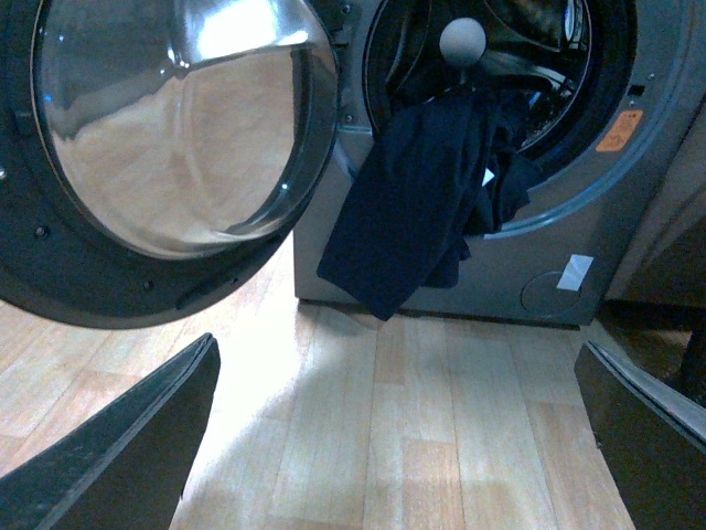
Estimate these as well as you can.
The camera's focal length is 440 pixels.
1. What's the distance from my viewpoint to point column 235, row 232? Write numbers in words.
fifty-five centimetres
2. farther from camera: point column 335, row 426 or point column 523, row 318?
point column 523, row 318
3. Give the 3D distance separating point column 335, row 426 and point column 535, row 230. Write numbers in words.
forty-eight centimetres
4. Could you check which is nearer to the camera, point column 233, row 458 or point column 535, row 230?
point column 233, row 458
5. Can you estimate how far point column 235, row 232 is from point column 24, row 192? Write numbers in words.
twenty-eight centimetres
